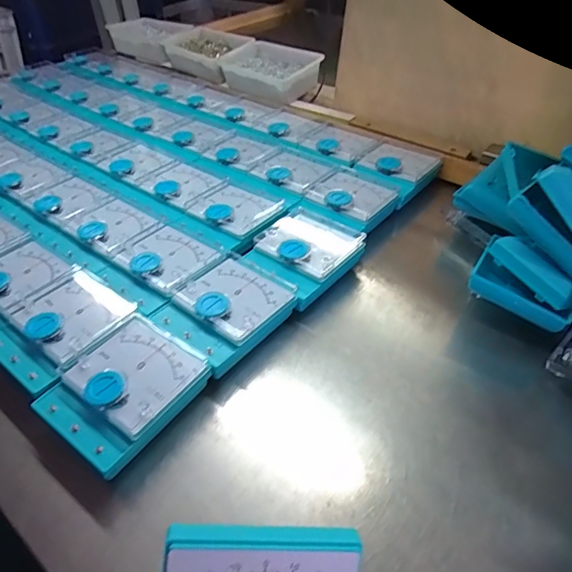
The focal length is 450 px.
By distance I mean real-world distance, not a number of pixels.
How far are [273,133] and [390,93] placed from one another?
0.631 ft

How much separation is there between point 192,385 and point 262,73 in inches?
25.61

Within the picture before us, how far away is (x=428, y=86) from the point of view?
2.173 feet

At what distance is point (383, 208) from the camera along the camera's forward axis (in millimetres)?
555

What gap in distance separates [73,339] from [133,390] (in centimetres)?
8.5

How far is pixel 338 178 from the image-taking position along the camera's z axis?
604mm

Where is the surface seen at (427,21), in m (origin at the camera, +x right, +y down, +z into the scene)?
(0.200, -0.373, 0.632)

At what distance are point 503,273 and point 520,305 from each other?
64 millimetres

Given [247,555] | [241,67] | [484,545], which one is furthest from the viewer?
[241,67]

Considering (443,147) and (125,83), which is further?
(125,83)

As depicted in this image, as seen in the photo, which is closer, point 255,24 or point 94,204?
point 94,204

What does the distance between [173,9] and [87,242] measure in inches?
65.93

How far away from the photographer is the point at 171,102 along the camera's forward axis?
829 mm

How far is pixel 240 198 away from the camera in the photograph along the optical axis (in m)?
0.582

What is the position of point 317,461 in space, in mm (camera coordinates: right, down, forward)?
(25, 140, 356)

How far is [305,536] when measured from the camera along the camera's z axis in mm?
227

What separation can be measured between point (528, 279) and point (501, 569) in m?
0.257

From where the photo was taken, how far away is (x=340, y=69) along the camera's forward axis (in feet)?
2.445

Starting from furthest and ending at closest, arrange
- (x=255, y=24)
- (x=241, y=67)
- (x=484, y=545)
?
(x=255, y=24), (x=241, y=67), (x=484, y=545)

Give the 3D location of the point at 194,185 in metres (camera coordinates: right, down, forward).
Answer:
(-0.122, -0.133, 0.595)

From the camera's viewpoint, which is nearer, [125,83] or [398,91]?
[398,91]

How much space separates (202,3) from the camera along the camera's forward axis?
71.35 inches

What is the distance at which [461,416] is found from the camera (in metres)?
0.385
